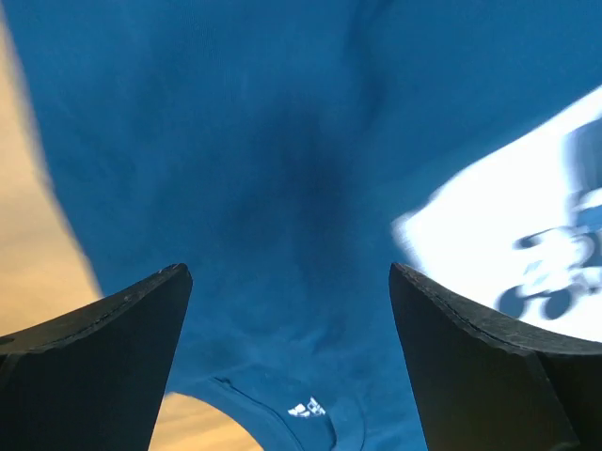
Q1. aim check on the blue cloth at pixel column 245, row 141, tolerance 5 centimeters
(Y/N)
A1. Y

